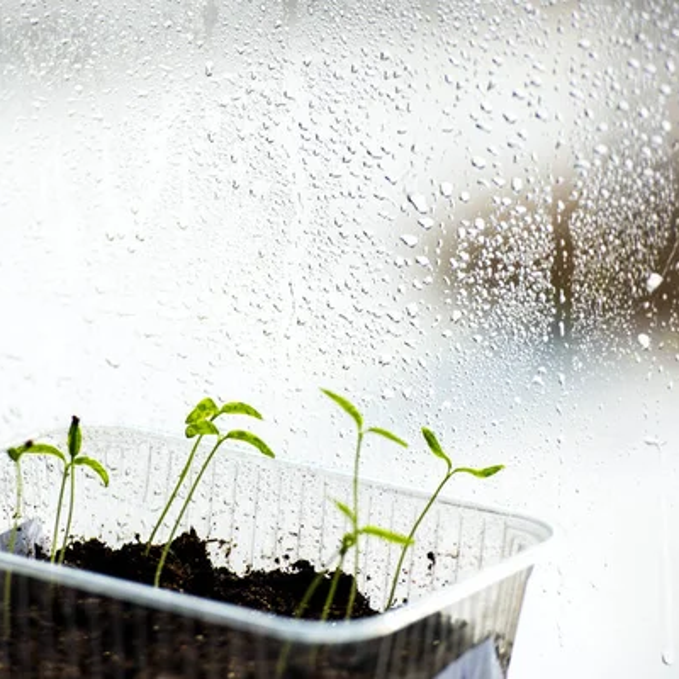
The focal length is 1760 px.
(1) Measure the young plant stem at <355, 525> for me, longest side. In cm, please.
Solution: 4.3cm
